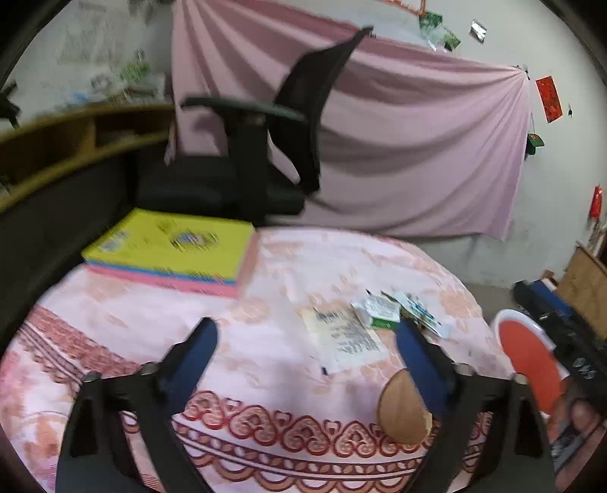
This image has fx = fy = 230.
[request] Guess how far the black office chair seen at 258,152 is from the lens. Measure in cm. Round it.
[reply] From the viewpoint of this photo, the black office chair seen at 258,152 is 39 centimeters away.
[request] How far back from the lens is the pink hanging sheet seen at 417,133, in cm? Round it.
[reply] Looking through the camera, the pink hanging sheet seen at 417,133 is about 84 centimeters away.
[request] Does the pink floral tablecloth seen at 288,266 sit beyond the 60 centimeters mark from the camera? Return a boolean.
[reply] False
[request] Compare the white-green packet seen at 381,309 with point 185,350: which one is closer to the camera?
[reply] The nearer to the camera, of the white-green packet seen at 381,309 and point 185,350, is point 185,350.
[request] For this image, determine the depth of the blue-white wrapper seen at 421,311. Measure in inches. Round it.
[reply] Measured from the camera, the blue-white wrapper seen at 421,311 is 9 inches away.
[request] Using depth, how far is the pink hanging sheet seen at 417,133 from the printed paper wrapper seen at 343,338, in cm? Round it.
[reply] The distance separating the pink hanging sheet seen at 417,133 and the printed paper wrapper seen at 343,338 is roughly 100 centimeters.
